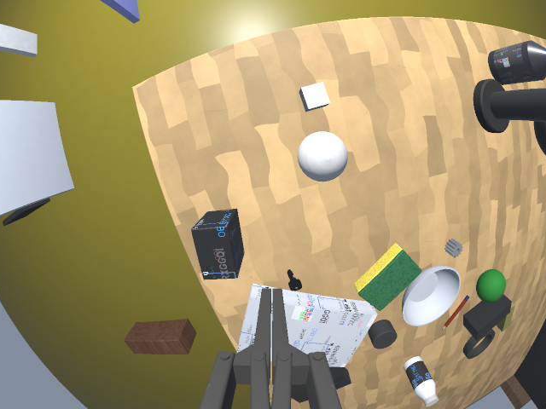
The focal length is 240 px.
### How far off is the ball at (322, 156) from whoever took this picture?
0.234 m

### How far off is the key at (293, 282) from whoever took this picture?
0.333 m

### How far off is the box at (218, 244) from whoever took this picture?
0.248 m

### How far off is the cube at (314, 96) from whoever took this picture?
0.246 m

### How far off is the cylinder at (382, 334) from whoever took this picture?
0.328 m

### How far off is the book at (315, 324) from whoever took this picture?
0.318 m

